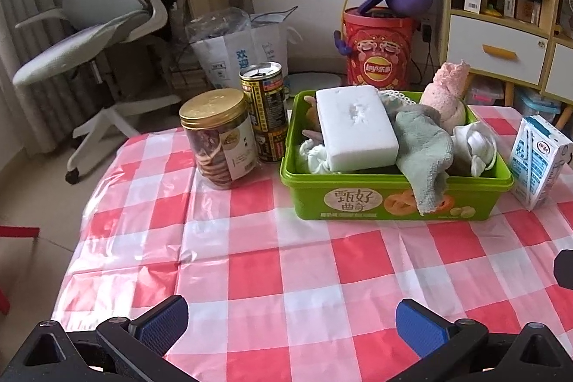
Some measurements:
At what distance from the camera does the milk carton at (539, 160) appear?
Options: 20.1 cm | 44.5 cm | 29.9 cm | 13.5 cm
29.9 cm
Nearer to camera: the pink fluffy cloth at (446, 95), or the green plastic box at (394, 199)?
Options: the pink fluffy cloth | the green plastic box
the green plastic box
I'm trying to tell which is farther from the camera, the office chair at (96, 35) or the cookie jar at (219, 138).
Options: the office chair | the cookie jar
the office chair
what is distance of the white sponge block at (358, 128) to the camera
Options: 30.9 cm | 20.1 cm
30.9 cm
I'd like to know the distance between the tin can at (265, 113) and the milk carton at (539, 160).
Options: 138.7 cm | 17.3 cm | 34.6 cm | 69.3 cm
34.6 cm
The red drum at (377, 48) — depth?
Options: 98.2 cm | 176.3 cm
98.2 cm
